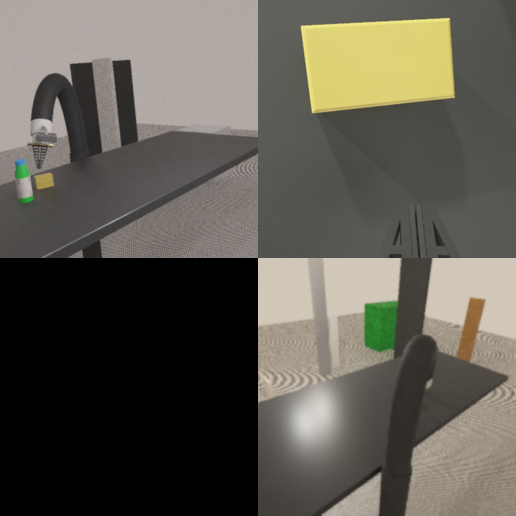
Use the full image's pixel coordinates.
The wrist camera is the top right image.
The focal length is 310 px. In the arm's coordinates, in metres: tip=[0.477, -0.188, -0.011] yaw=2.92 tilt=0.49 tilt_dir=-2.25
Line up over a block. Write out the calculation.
Block: at (377, 63)
Spot straight below the gripper: (383, 172)
Offset right in the picture ≈ -0.012 m
Offset up in the picture ≈ 0.052 m
Picture right, in the arm's axes = (cos(yaw), sin(yaw)) = (cos(2.92), sin(2.92)) = (-0.976, 0.220)
Picture up, in the arm's axes = (-sin(yaw), cos(yaw)) = (-0.220, -0.976)
Move = offset right * picture right + offset up * picture up = -0.012 * (-0.976, 0.220) + 0.052 * (-0.220, -0.976) = (0.000, -0.053) m
Goal = tip + move = (0.477, -0.188) + (0.000, -0.053) = (0.477, -0.241) m
Length of the move = sqrt(0.000^2 + (-0.053)^2) = 0.053 m
Lined up before moving (within 0.02 m)? 0.053 >= 0.02, so no
